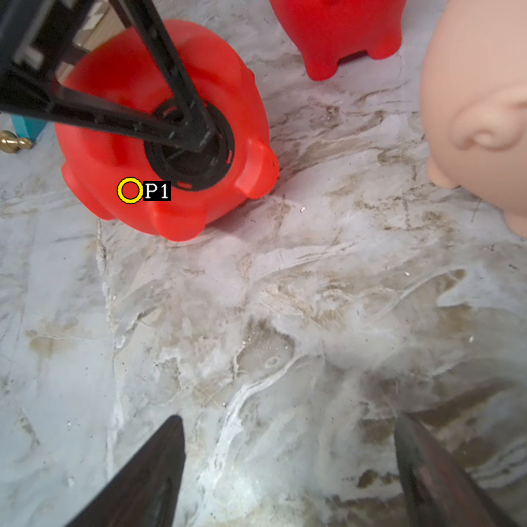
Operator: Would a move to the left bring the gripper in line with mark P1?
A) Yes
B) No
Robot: A)
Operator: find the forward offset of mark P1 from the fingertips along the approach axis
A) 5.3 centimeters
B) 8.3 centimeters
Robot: B)
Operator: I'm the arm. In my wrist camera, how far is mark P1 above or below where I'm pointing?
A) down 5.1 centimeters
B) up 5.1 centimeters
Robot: B)
